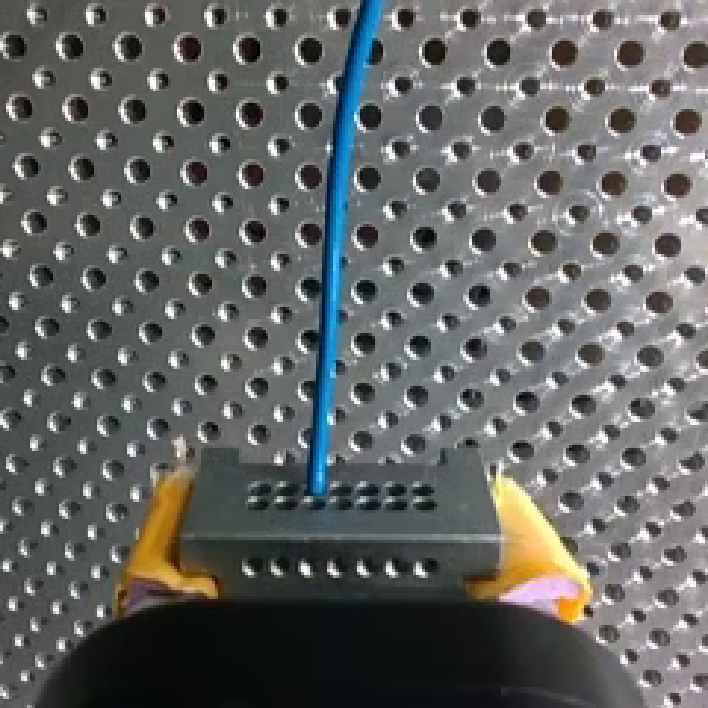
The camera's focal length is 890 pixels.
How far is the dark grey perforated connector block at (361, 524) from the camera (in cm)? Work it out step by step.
Physical span ≈ 3.9 cm
Edges: (184, 522), (497, 526)
Span in pixels = sqrt((497 - 184)^2 + (526 - 522)^2) = 313 px
Depth = focal length * physical span / span in pixels = 890 * 3.9 / 313 = 11.1 cm
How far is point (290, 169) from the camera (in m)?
0.302
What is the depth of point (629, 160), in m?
0.288
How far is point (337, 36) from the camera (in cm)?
28.5
